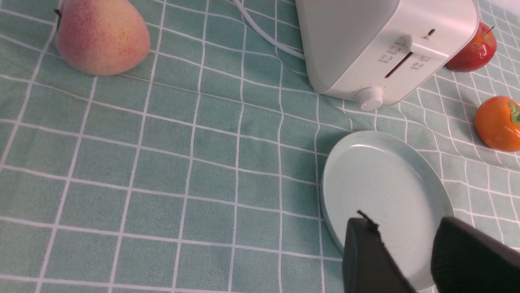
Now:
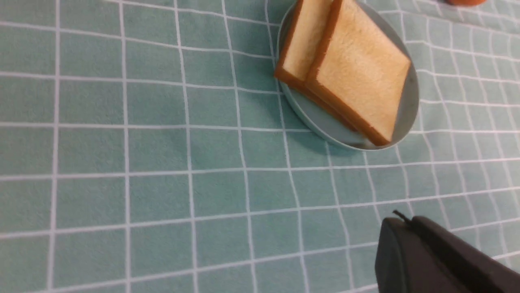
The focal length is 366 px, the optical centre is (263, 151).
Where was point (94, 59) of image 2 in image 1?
[162, 175]
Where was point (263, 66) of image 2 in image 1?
[307, 191]
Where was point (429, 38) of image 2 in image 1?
[466, 178]
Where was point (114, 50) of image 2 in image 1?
[181, 168]
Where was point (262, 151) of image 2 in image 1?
[299, 278]
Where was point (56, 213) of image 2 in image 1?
out of view
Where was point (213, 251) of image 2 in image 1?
out of view
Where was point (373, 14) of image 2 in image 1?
[414, 152]
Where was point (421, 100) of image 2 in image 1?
hidden
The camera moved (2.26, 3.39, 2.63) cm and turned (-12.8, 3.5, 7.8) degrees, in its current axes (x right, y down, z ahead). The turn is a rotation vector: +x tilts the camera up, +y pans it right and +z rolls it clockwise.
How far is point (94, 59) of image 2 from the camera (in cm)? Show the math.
In image 1: (162, 175)
Lens distortion: small
Corrected for the turn = (162, 175) rotated by (12.8, -3.5, -7.8) degrees = (135, 108)
Disparity in y = 108 - 59 = 49 px
Pixels from centre = 108 - 151 = -43 px
Depth = (focal length * move down - pixels from centre * move ahead) / disparity = (366 * 3.39 - (-43) * 2.63) / 49 = (1240.74 - (-113.09)) / 49 = 1353.83 / 49 = 27.6 cm
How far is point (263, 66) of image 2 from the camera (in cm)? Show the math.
In image 1: (307, 191)
Lens distortion: small
Corrected for the turn = (307, 191) rotated by (12.8, -3.5, -7.8) degrees = (284, 104)
Disparity in y = 104 - 66 = 38 px
Pixels from centre = 104 - 151 = -47 px
Depth = (focal length * move down - pixels from centre * move ahead) / disparity = (366 * 3.39 - (-47) * 2.63) / 38 = (1240.74 - (-123.61)) / 38 = 1364.35 / 38 = 35.9 cm
